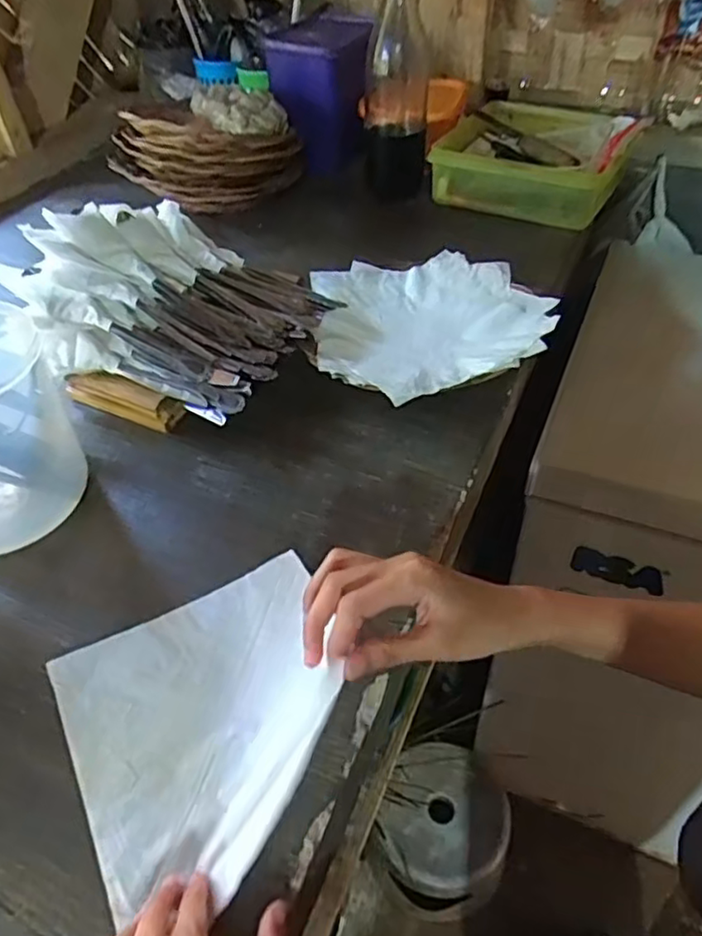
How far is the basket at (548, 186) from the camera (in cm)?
89.9
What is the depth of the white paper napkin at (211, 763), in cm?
38.2
